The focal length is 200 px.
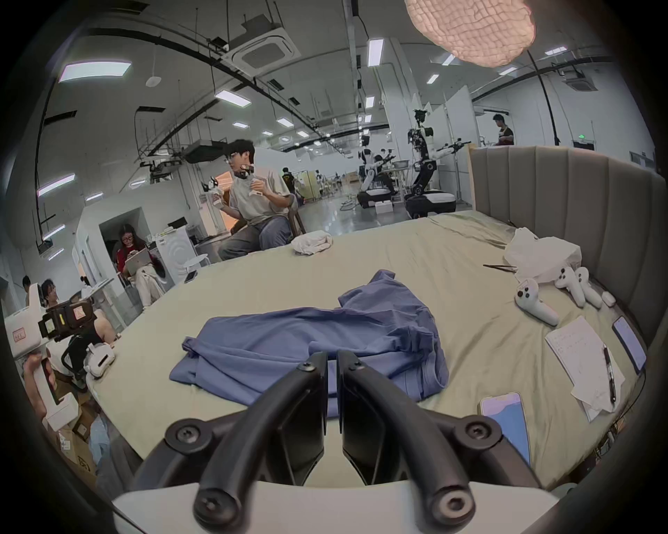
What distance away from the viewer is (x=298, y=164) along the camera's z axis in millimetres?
6499

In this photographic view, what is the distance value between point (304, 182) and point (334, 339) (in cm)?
665.1

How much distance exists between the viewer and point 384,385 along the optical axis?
0.067 metres

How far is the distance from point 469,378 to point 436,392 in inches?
2.39

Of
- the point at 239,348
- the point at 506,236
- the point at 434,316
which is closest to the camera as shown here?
the point at 434,316

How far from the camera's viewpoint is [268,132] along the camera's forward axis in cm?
607.3

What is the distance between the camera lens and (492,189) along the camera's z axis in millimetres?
686

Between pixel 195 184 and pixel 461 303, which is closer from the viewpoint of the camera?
pixel 461 303

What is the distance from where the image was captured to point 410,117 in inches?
166.32

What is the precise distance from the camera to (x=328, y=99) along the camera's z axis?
5.449m

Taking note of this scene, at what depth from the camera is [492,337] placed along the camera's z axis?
275 mm

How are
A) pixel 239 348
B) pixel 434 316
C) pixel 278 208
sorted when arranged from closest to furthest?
1. pixel 434 316
2. pixel 239 348
3. pixel 278 208

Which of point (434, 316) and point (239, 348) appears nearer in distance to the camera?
point (434, 316)

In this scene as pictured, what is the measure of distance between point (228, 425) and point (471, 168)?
1.235 metres

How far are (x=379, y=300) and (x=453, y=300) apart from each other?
0.573ft

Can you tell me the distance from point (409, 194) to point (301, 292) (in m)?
2.494

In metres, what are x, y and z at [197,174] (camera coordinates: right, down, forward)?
(-5.283, -3.604, 5.909)

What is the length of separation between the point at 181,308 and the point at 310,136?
7543 mm

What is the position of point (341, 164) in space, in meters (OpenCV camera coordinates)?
(0.248, -3.470, 6.072)

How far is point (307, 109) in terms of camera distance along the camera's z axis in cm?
576.3

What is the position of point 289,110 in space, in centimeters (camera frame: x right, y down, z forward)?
(-153.7, -538.3, 528.9)

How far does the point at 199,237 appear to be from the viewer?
636.5 cm
